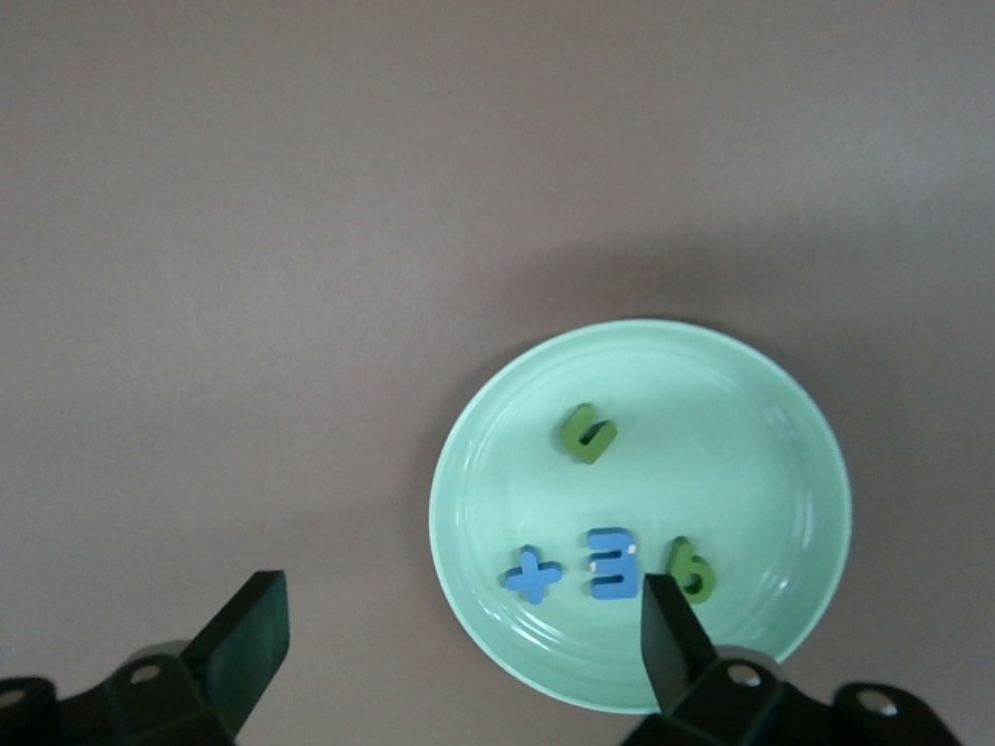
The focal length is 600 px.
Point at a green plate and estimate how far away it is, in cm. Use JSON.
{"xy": [723, 459], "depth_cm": 30.4}
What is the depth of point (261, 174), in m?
0.300
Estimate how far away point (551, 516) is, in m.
0.315
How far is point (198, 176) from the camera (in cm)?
30.2
